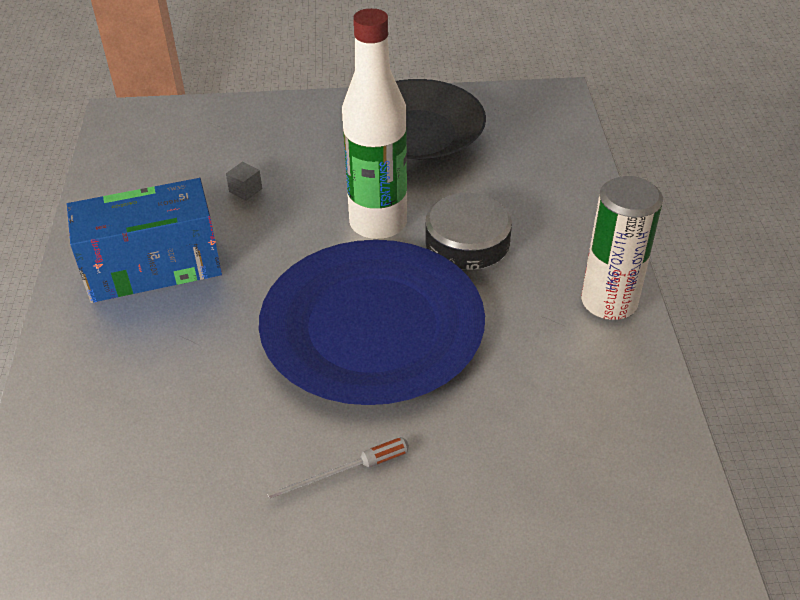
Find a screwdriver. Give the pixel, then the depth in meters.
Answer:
(366, 459), 0.767 meters

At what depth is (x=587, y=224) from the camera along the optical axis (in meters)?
0.982

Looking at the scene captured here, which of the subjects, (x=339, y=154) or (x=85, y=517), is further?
(x=339, y=154)

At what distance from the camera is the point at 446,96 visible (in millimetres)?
1118

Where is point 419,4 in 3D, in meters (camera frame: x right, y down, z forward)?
(0.058, -0.885, 2.858)

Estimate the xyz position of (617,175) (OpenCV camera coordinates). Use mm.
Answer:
(236, -135, 1037)

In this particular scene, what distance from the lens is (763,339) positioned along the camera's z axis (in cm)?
190.6

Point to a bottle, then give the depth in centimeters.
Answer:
(375, 134), 87.8 centimeters

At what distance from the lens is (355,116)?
0.873 m

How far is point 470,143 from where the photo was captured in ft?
3.411

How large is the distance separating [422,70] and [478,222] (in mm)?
1762

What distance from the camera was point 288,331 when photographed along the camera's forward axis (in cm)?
86.8

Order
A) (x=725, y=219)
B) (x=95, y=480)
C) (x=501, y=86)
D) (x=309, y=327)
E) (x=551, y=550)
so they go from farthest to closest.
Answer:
(x=725, y=219)
(x=501, y=86)
(x=309, y=327)
(x=95, y=480)
(x=551, y=550)

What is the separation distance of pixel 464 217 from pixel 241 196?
24.6 centimetres

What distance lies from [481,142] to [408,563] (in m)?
0.532

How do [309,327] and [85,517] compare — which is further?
[309,327]

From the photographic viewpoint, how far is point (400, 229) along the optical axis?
3.202ft

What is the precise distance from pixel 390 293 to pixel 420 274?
0.035m

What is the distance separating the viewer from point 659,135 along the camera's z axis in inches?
93.92
